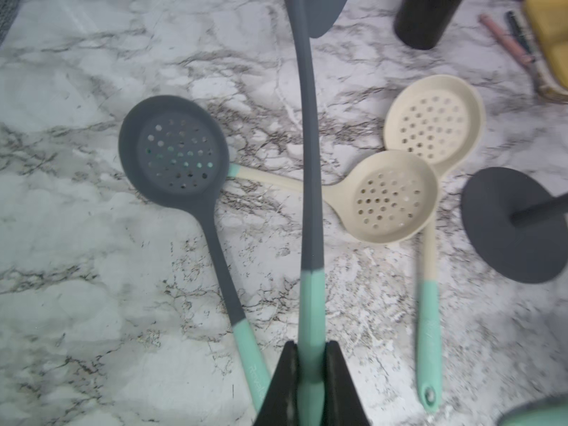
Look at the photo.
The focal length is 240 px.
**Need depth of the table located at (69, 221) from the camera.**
Around 26 cm

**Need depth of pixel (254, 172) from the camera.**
Around 26 cm

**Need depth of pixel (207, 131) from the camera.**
Around 25 cm

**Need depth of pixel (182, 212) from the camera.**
Around 26 cm

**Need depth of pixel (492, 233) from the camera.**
Around 25 cm

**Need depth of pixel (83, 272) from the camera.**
Around 24 cm

